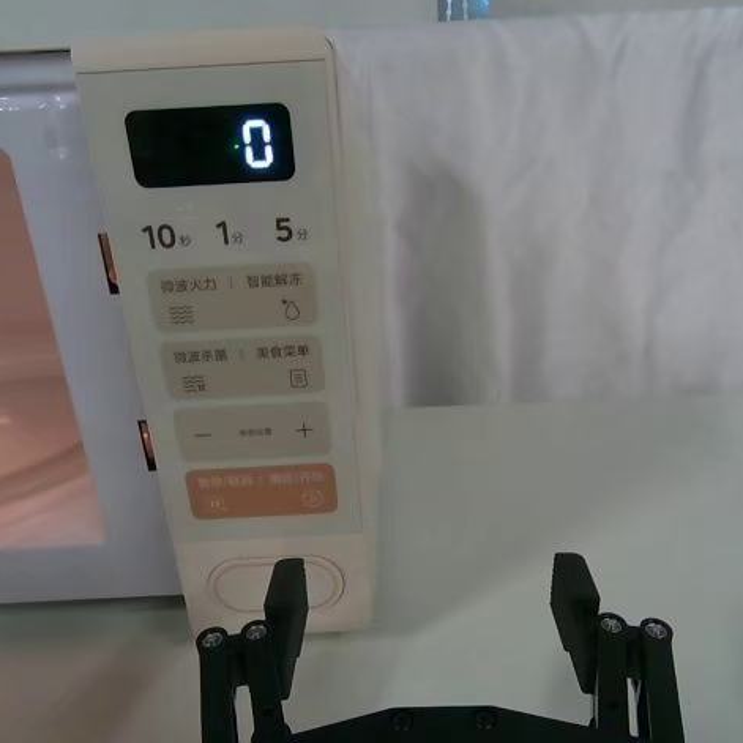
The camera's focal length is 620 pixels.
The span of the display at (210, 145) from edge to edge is 2.4 cm.
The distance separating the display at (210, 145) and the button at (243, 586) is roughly 17.7 cm.
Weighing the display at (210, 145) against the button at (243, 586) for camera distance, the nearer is the display.
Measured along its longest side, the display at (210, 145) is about 5.3 cm.
